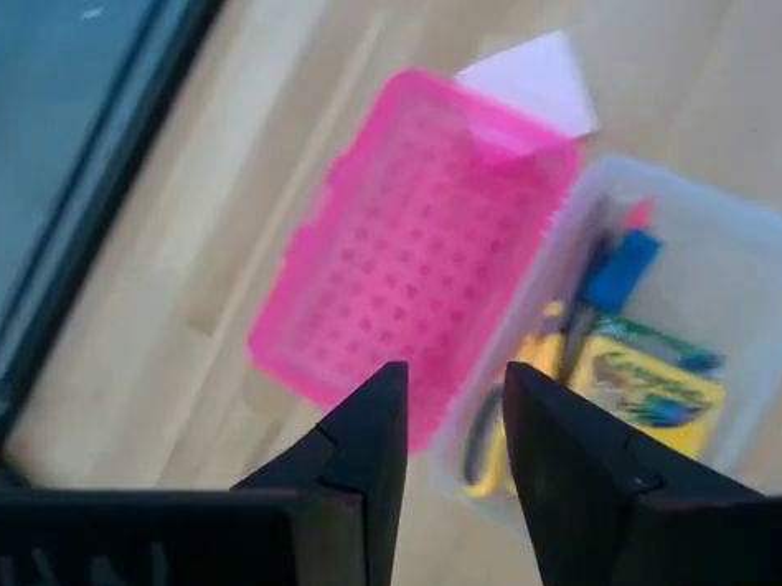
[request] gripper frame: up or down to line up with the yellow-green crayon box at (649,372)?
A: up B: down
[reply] B
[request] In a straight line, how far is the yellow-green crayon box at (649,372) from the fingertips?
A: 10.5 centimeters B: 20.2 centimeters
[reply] B
